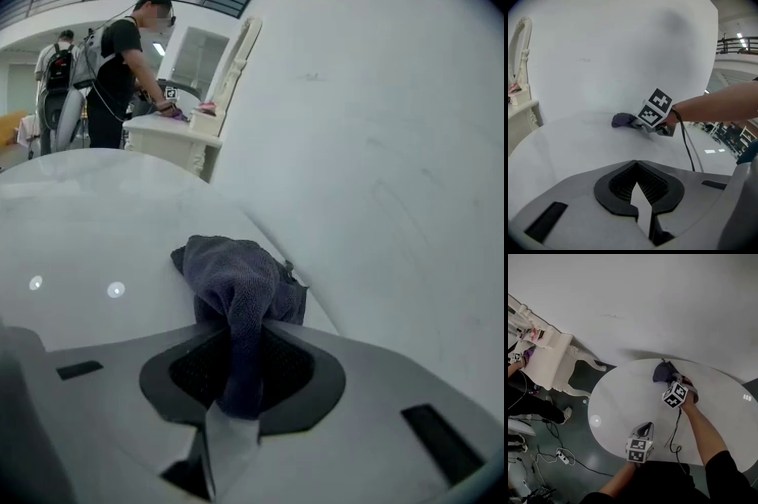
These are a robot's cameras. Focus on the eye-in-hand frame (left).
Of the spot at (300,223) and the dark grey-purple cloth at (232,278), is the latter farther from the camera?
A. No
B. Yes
A
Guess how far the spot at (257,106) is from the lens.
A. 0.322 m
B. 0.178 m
A
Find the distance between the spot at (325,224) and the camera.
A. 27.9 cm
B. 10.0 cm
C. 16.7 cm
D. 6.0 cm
C
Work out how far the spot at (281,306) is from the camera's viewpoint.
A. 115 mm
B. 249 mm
A
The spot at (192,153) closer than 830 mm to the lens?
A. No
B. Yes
B
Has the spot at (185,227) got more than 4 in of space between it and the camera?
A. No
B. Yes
B
